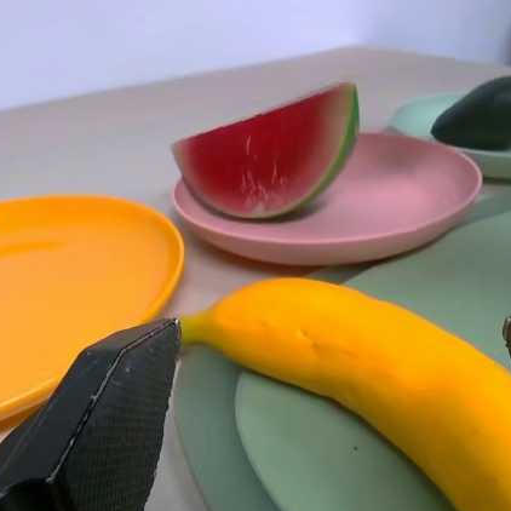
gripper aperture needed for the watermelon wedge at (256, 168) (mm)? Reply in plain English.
The watermelon wedge at (256, 168) is approximately 61 mm in width.
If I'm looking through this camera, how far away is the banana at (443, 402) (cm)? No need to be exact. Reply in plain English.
The distance between the lens and the banana at (443, 402) is 14 cm.
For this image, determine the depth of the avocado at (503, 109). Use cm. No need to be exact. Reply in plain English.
The z-distance from the camera to the avocado at (503, 109) is 37 cm.
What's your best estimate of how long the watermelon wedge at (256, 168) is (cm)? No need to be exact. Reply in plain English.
The longest visible dimension of the watermelon wedge at (256, 168) is 11 cm.
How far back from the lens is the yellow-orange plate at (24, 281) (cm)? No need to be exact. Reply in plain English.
Measured from the camera, the yellow-orange plate at (24, 281) is 26 cm away.
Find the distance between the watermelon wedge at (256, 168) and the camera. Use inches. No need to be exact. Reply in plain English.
From where the picture was taken, the watermelon wedge at (256, 168) is about 12 in away.
